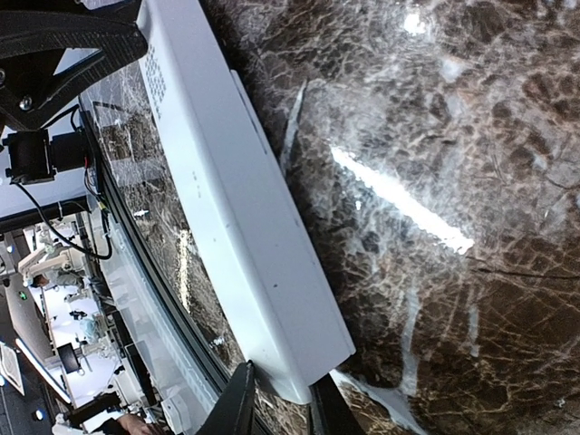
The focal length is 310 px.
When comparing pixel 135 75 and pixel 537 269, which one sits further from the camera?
pixel 135 75

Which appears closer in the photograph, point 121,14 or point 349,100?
point 349,100

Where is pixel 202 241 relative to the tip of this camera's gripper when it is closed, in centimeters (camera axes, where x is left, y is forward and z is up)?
(2.5, 0.2, 4.5)

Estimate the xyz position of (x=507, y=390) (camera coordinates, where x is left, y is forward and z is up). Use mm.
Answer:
(-54, 52, -41)

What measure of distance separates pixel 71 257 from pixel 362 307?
141.0 centimetres

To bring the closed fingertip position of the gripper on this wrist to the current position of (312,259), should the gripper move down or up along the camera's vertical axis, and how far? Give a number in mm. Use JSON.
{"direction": "up", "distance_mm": 40}

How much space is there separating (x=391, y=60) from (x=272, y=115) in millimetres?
43

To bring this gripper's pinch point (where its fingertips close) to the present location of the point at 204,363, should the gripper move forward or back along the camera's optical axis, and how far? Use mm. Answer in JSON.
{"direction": "forward", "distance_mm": 130}

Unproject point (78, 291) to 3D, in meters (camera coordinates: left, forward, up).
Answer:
(2.316, 2.964, -0.837)

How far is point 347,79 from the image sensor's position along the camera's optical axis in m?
0.069

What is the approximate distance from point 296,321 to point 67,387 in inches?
147.70

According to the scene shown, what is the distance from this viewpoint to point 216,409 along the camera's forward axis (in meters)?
0.065

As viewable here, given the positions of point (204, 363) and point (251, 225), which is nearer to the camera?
point (251, 225)

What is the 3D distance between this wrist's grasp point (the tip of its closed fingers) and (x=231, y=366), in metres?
0.100

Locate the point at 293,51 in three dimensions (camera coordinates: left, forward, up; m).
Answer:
(-0.003, 0.079, 0.047)

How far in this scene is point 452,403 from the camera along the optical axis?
0.065m

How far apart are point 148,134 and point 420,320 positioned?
7.58 inches

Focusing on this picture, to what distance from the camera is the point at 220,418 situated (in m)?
0.062

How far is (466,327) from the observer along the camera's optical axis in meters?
0.060

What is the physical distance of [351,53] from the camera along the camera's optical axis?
2.60 inches

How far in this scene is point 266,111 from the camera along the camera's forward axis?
95 mm

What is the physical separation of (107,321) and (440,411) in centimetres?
358.5

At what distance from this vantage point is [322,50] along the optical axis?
0.237 feet

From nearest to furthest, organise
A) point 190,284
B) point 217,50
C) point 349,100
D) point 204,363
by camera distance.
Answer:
point 349,100 → point 217,50 → point 190,284 → point 204,363

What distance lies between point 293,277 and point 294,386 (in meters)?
0.031

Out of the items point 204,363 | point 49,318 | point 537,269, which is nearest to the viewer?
point 537,269

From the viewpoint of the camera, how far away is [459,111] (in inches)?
2.02
